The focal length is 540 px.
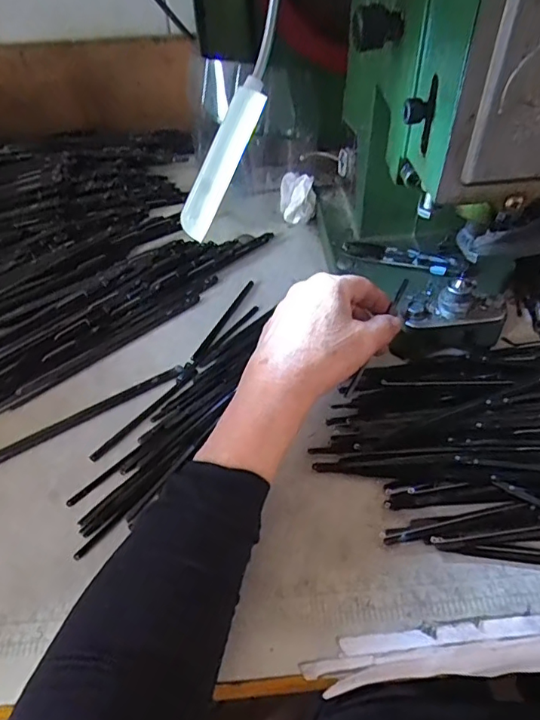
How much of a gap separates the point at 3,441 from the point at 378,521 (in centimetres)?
26.3

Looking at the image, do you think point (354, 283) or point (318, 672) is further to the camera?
point (354, 283)

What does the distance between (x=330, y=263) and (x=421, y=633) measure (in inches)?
11.45

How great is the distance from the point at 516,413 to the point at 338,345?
13.5cm

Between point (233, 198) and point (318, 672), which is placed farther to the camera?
point (233, 198)

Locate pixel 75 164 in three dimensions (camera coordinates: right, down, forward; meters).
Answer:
(-0.200, -0.200, 0.558)

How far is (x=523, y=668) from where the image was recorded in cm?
28.5

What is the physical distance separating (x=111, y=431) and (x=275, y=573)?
0.15 meters

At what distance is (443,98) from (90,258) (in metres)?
0.34

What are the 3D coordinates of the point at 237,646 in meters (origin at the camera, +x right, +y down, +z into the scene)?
(-0.017, 0.154, 0.293)

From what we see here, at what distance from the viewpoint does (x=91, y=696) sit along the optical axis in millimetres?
222

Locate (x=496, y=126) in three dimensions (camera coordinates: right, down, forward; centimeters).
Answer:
(11.0, -11.3, 26.4)

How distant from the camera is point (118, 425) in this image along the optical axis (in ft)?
1.27

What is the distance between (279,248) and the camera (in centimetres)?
51.0

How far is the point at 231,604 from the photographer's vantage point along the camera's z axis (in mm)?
262

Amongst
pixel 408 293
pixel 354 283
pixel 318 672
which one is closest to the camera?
pixel 318 672

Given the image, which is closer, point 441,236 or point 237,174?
point 441,236

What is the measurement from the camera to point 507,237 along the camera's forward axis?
36.3 cm

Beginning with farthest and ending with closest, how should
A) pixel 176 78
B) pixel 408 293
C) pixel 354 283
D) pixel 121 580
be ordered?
1. pixel 176 78
2. pixel 408 293
3. pixel 354 283
4. pixel 121 580

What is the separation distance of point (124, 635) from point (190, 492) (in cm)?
7.0

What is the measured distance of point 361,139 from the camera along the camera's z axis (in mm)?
417

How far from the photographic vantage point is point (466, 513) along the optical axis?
33.0 centimetres

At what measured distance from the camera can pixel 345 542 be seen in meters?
0.33
